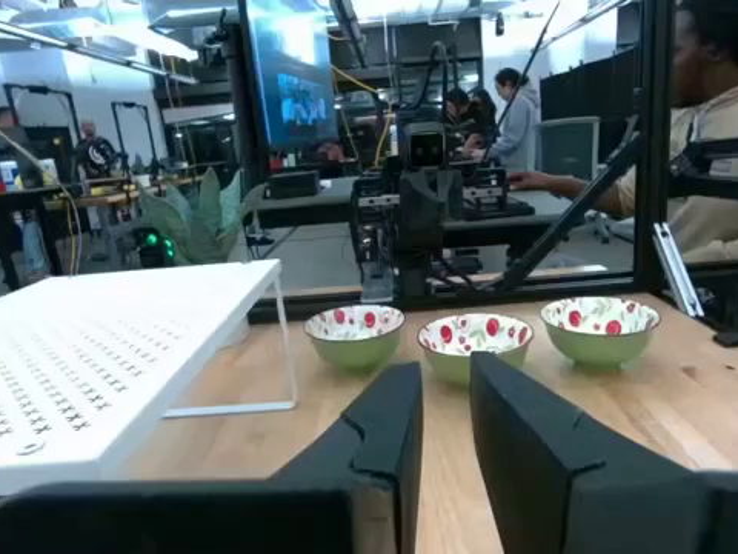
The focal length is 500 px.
What's the left-right separation from the fingertips to the bowl at x=348, y=348? -> Close to 5.9 centimeters to the left.
After a 26 centimeters push forward along its pointing axis, is the end effector still shy of the bowl at x=348, y=348? -> yes
